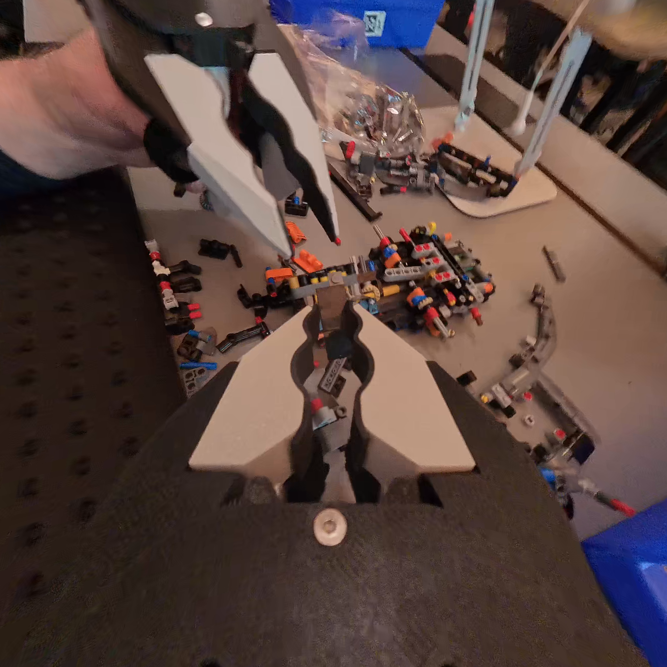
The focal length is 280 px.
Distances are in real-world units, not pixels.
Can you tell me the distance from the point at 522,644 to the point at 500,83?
764 millimetres

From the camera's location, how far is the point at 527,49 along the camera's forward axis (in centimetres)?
161.8

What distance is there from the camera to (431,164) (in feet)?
1.035

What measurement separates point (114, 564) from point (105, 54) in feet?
0.602

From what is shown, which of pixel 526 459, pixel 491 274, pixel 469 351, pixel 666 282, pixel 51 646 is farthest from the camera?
pixel 666 282

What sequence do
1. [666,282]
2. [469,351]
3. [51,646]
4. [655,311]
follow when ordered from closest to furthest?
[51,646], [469,351], [655,311], [666,282]

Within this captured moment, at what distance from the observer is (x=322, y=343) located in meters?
0.218

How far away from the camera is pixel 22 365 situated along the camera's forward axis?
0.168 metres

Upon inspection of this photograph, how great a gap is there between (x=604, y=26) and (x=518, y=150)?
24.0 cm

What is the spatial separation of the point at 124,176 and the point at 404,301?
0.283 m

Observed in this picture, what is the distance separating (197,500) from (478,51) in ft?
1.705

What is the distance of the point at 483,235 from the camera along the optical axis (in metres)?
0.314

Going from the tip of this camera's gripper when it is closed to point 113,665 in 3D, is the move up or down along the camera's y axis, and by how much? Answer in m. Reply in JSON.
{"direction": "down", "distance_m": 0.058}

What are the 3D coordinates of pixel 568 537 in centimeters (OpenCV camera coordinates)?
(4.4, 3.8, 5.2)

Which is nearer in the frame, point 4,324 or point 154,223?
point 4,324

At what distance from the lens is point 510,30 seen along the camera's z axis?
177.4 centimetres

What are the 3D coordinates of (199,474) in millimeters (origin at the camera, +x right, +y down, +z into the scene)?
(-29, 31, 61)

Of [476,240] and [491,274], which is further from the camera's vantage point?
[476,240]

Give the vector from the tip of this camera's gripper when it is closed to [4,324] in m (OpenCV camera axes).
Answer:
(-0.210, 0.009, 0.026)

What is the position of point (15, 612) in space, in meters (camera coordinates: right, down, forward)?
(-0.138, 0.121, 0.121)

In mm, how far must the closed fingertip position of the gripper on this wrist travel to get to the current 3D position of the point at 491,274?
191

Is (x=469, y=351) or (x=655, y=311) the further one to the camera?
(x=655, y=311)

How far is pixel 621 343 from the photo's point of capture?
0.874 ft

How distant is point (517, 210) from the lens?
0.345 meters

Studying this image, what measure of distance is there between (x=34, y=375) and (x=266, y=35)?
23.6cm

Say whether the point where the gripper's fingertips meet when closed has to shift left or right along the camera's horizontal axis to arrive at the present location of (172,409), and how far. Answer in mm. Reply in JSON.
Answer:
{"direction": "left", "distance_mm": 100}

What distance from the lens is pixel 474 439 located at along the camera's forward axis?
6.9 centimetres
